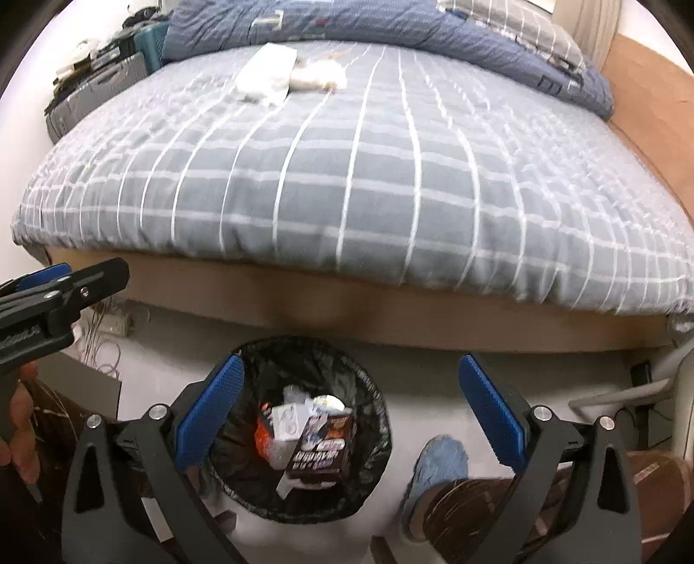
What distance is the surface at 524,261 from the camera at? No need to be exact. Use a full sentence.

The depth of the surface at 524,261 is 19 cm.

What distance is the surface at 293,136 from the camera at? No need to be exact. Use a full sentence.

The depth of the surface at 293,136 is 20 cm.

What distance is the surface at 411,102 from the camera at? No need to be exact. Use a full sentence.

The depth of the surface at 411,102 is 28 cm.

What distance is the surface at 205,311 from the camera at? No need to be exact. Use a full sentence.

The depth of the surface at 205,311 is 38 cm.

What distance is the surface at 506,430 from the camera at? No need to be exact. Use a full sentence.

The depth of the surface at 506,430 is 6 cm.

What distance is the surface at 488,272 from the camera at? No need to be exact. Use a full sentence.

The depth of the surface at 488,272 is 20 cm.

